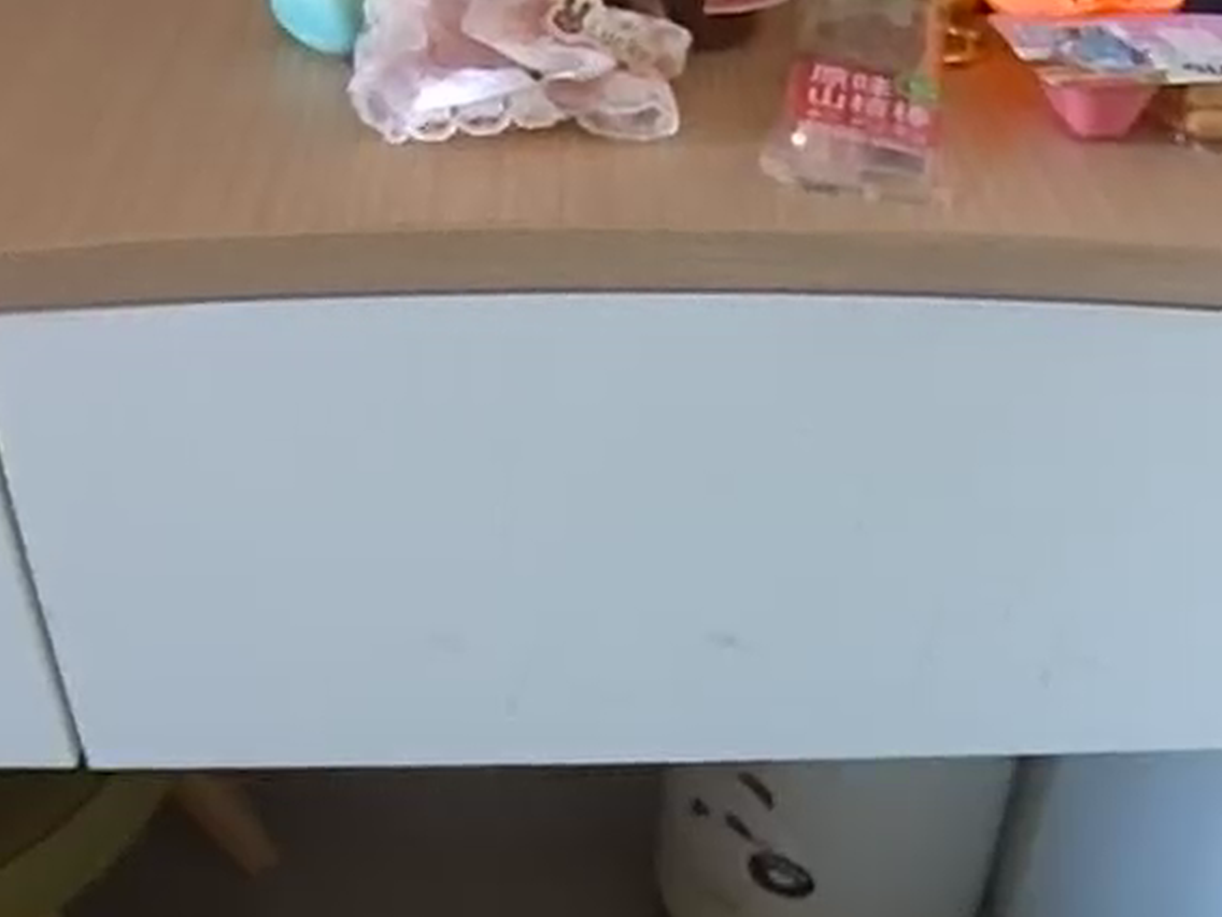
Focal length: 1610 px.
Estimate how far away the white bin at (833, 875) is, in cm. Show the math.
Real span ≈ 23.7 cm
Opposite edges: (657, 885), (992, 877)
Apparent span = √((992 − 657)² + (885 − 877)²) = 335 px
Distance from the camera = focal length × real span / apparent span = 1610 × 23.7 / 335 = 113.9 cm
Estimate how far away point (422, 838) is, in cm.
124.2
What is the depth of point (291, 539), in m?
0.39
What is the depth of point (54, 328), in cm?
34.8
